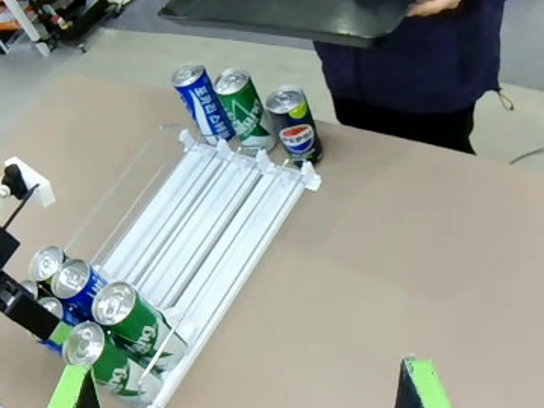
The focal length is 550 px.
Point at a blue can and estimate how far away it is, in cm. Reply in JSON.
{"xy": [193, 84], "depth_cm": 76.0}
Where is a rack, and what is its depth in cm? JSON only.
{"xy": [187, 243], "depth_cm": 74.7}
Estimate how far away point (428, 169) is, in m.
0.693
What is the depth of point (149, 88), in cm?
100.5
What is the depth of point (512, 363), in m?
0.518
